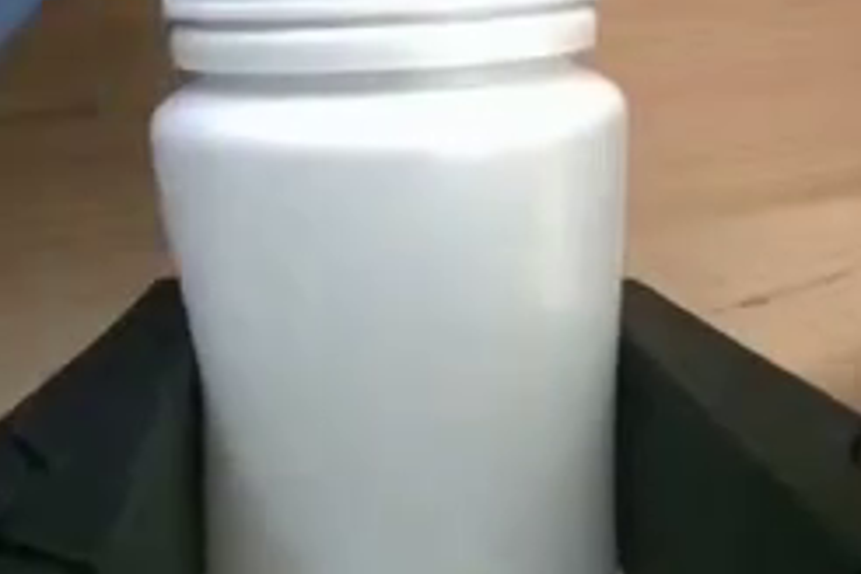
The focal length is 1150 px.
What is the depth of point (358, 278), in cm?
8.1
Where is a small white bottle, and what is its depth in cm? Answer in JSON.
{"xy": [393, 281], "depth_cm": 8.1}
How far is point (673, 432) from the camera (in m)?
0.087
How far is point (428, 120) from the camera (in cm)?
8.0
